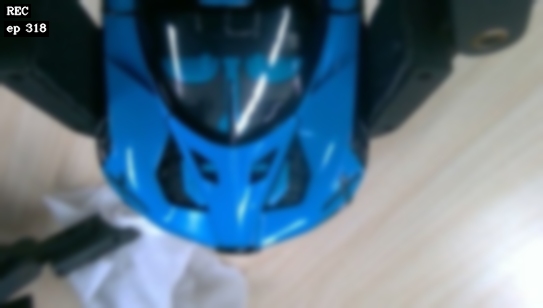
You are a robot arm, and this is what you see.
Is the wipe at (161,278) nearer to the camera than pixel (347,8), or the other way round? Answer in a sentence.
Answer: Of the two, pixel (347,8) and the wipe at (161,278), the one nearest the camera is pixel (347,8).
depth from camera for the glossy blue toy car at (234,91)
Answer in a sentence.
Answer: In camera coordinates, the glossy blue toy car at (234,91) has a depth of 0.072 metres.
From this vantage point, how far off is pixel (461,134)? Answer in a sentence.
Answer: The distance between the camera and pixel (461,134) comes out to 0.150 metres.
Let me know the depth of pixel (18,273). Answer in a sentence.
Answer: The photo places pixel (18,273) at a depth of 0.149 metres.
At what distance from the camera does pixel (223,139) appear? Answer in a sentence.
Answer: The depth at pixel (223,139) is 0.075 metres.
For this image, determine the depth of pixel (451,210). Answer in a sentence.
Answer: The depth of pixel (451,210) is 0.171 metres.
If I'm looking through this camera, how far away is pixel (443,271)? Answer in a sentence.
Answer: Pixel (443,271) sits 0.193 metres from the camera.
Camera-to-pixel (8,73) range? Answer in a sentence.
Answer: In this image, the depth of pixel (8,73) is roughly 0.062 metres.
